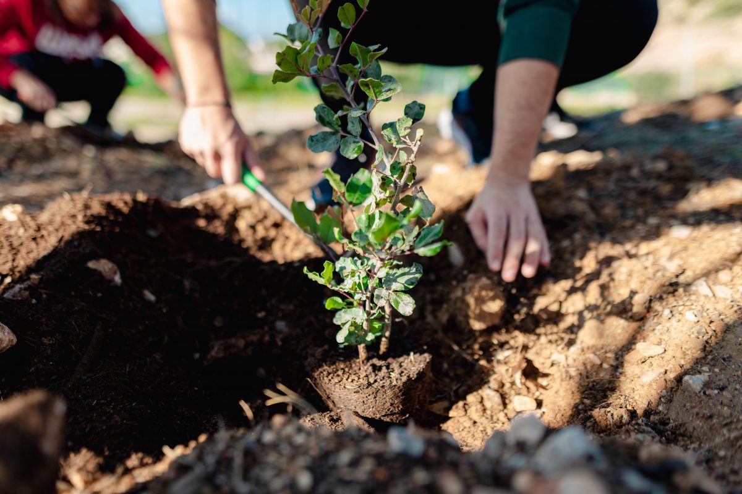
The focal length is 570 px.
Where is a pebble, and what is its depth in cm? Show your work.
Position in the image: (567, 451)
Endpoints: (533, 456), (598, 447)
Size in pixels = √((598 − 533)² + (456 − 447)²) = 66 px
Actual size ≈ 5.0 cm
Depth = focal length × actual size ÷ size in pixels = 570 × 5.0 ÷ 66 = 43.2 cm
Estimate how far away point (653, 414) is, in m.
0.603
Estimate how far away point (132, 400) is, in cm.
63.2
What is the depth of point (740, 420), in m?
0.562
